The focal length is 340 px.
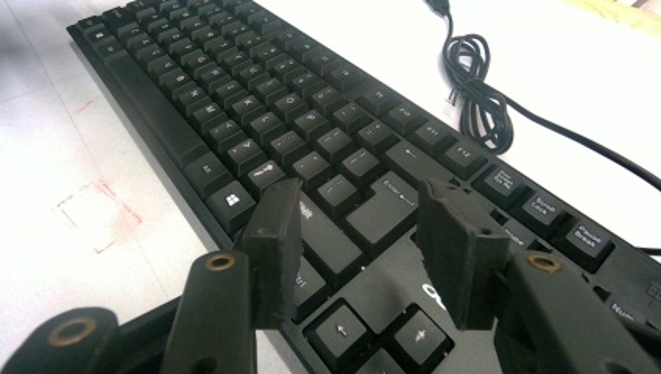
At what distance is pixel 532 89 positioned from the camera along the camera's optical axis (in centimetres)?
23.0

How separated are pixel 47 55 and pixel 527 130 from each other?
34.4 centimetres

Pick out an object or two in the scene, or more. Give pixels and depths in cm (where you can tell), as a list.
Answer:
- faint red square (97,214): 16.9 cm
- cable (474,94)
- keyboard (258,109): 18.4 cm

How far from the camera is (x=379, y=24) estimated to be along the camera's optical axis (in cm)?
28.0

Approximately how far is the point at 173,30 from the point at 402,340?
0.245 metres

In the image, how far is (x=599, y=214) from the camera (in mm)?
168

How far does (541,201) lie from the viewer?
5.69 inches

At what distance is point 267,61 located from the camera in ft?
0.690

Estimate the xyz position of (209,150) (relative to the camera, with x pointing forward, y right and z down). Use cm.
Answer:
(17.2, -6.1, -1.8)

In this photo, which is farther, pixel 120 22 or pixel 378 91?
pixel 120 22

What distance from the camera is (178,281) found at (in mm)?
147

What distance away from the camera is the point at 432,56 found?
252mm

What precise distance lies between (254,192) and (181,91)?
89 mm

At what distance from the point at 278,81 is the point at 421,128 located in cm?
8.7

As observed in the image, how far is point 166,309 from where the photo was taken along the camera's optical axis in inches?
2.54

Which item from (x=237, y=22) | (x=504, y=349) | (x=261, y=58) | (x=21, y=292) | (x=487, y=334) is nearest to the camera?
(x=504, y=349)

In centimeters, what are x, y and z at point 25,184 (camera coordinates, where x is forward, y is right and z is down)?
(18.0, -16.3, -0.1)

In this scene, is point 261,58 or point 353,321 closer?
point 353,321
